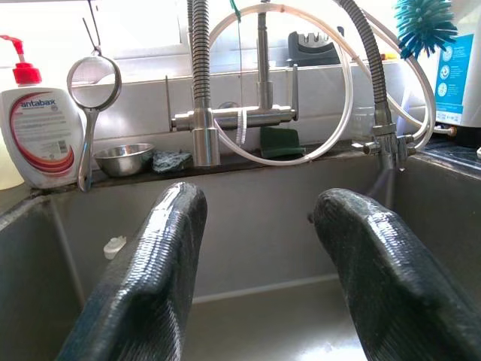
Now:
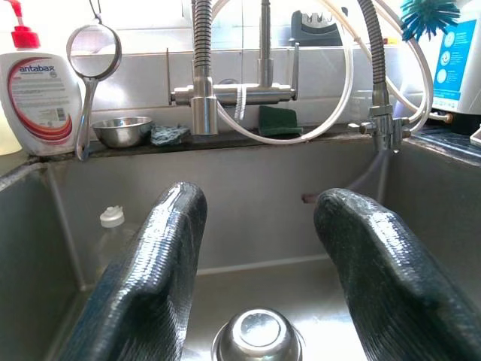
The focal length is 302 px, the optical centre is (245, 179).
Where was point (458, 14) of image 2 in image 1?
[455, 32]
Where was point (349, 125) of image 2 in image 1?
[352, 144]
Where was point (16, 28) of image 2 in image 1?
[17, 65]
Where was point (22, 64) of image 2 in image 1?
[24, 99]
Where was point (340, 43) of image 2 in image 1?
[338, 62]
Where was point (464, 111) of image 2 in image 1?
[467, 124]
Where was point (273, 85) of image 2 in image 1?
[274, 106]
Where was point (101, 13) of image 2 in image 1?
[100, 45]
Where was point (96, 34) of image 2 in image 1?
[96, 65]
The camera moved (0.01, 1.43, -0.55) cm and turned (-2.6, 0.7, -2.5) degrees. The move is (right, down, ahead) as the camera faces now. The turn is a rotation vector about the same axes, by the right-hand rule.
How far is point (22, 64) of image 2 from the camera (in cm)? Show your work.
In image 1: (24, 99)
Lens distortion: small
Corrected for the turn = (24, 99) rotated by (2.6, -0.7, 2.5) degrees = (19, 73)
Disparity in y = 73 - 64 = 9 px, too small to triangulate
Depth ~ 37.3 cm
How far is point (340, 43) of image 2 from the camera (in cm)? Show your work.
In image 1: (338, 62)
Lens distortion: small
Corrected for the turn = (338, 62) rotated by (2.6, -0.7, 2.5) degrees = (341, 51)
Disparity in y = 51 - 43 = 8 px, too small to triangulate
Depth ~ 50.3 cm
